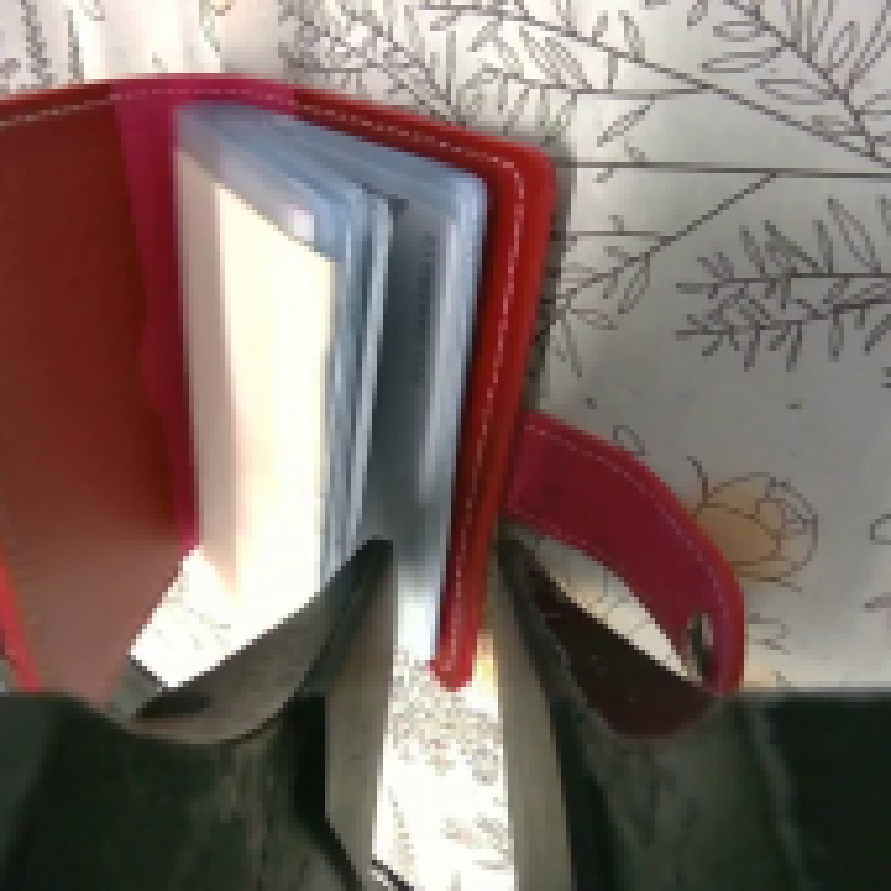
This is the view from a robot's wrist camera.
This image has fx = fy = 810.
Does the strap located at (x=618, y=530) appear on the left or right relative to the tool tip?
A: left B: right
B: right
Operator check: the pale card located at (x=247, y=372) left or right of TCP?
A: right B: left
B: left
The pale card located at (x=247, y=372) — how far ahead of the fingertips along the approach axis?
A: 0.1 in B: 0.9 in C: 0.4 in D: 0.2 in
B: 0.9 in
